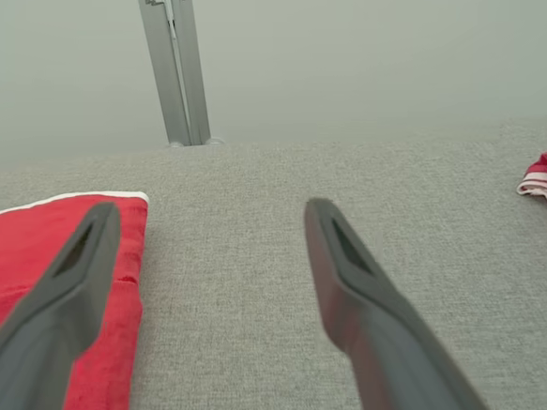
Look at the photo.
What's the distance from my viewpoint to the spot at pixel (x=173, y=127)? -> 0.764 m
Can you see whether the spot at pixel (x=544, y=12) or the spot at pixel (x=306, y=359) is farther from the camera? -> The spot at pixel (x=544, y=12)
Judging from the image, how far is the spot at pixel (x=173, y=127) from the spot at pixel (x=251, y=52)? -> 0.181 m
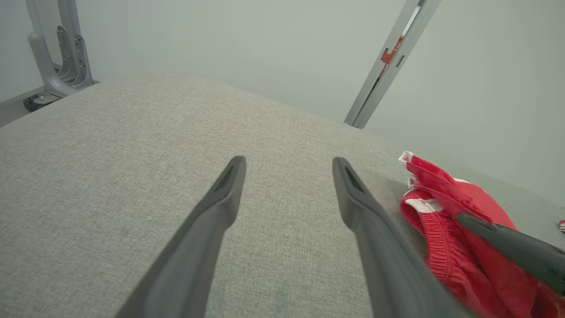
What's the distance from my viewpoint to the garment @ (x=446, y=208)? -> 0.215 m
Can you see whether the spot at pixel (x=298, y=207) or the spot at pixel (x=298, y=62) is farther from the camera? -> The spot at pixel (x=298, y=62)
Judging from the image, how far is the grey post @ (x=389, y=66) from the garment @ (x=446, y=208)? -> 0.544 m
